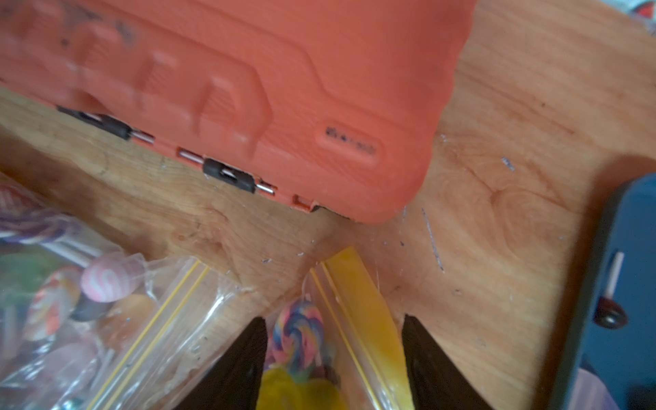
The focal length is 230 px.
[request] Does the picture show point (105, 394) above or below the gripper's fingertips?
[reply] Below
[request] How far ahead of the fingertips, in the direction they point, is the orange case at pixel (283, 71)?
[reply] About 2.6 centimetres
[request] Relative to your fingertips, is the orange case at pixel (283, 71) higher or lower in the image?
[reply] Higher
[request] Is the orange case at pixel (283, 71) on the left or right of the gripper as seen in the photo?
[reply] Left
